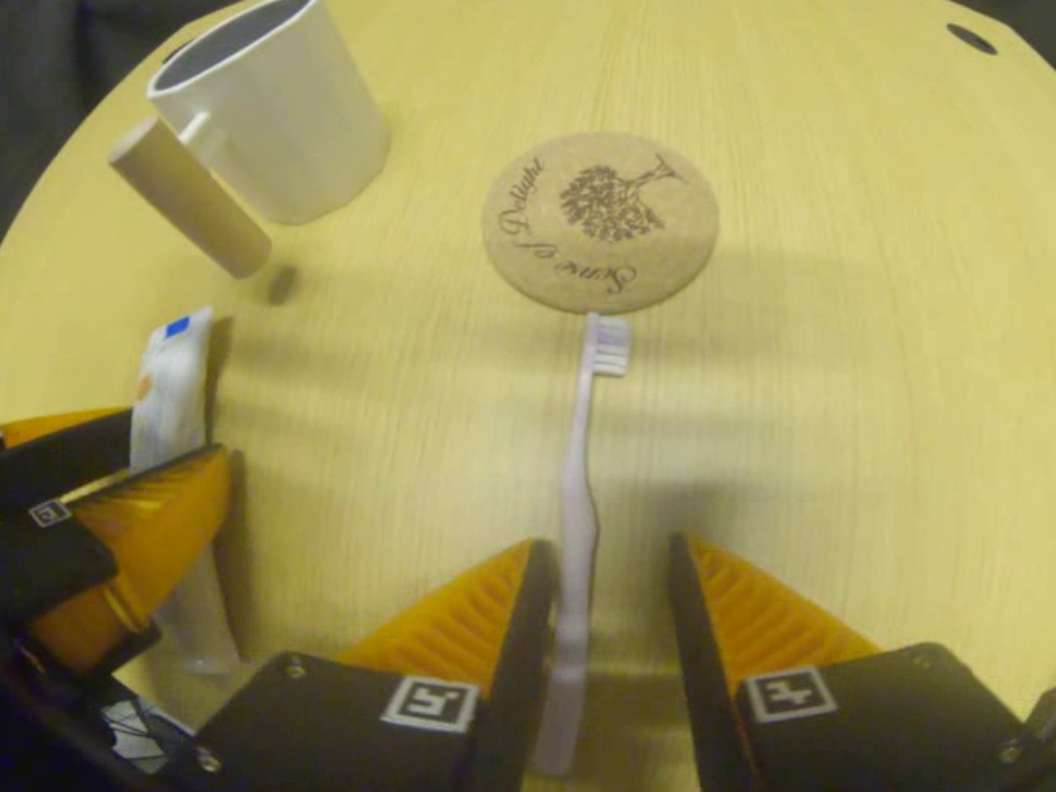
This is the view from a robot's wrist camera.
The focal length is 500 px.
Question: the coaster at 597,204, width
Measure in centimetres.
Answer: I'd say 9.1 centimetres.

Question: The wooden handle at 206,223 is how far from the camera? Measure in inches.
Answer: Close to 4.7 inches.

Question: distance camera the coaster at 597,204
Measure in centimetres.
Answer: 18.5 centimetres or so.

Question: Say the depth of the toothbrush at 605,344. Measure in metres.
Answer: That's 0.168 metres.

